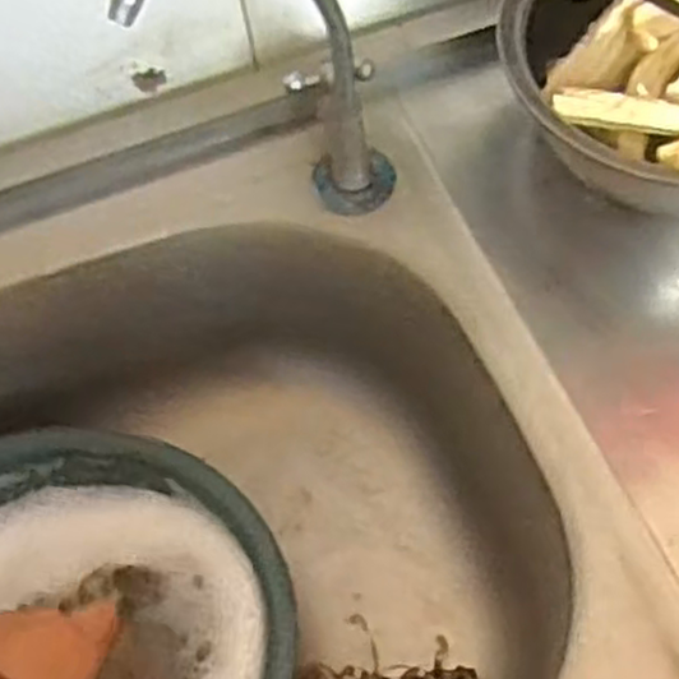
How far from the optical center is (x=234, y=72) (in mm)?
564

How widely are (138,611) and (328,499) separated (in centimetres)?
12.9

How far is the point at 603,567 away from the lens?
404 millimetres

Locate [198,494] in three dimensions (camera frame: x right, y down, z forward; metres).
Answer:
(-0.078, 0.087, 0.542)

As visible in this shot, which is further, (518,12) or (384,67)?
(384,67)

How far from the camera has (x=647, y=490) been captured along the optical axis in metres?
0.413

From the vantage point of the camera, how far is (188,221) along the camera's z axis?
53.2 centimetres

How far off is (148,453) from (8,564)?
0.099 metres

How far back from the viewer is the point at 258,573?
20.08 inches

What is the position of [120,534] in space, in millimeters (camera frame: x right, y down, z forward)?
(-123, 110, 546)

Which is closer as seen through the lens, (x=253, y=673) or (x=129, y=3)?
(x=129, y=3)

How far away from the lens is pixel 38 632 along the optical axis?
456 mm

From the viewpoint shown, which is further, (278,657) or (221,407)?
(221,407)

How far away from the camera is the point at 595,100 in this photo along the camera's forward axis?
455 mm

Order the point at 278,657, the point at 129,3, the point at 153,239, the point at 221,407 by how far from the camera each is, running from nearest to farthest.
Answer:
the point at 129,3 < the point at 278,657 < the point at 153,239 < the point at 221,407

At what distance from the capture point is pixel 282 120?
538 millimetres

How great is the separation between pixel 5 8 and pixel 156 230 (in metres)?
0.119

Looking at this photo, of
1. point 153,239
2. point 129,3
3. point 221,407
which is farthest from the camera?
point 221,407

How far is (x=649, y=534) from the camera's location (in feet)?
1.325

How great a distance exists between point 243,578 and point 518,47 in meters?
0.295

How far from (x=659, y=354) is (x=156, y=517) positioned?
0.931ft

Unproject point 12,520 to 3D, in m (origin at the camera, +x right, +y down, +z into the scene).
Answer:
(-0.185, 0.103, 0.555)

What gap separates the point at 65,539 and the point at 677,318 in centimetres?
34.9
